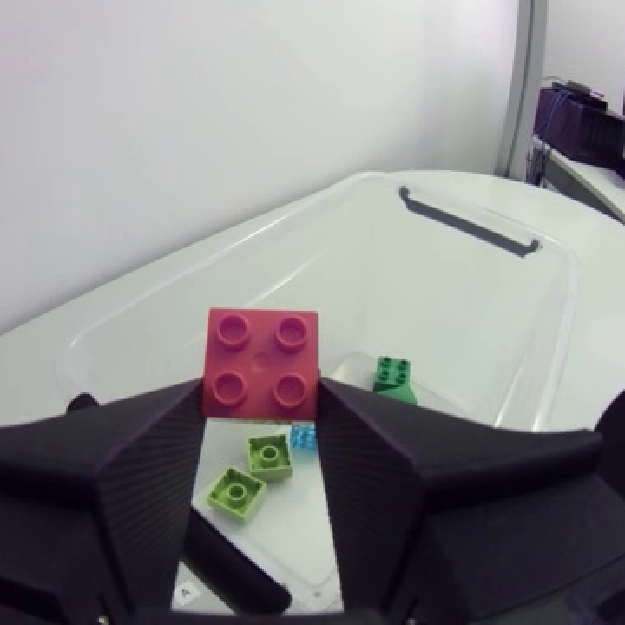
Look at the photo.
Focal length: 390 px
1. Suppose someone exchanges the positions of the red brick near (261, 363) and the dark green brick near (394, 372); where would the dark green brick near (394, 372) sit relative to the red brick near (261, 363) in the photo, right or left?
Left.
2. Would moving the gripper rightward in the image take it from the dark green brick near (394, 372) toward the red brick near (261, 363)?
No.
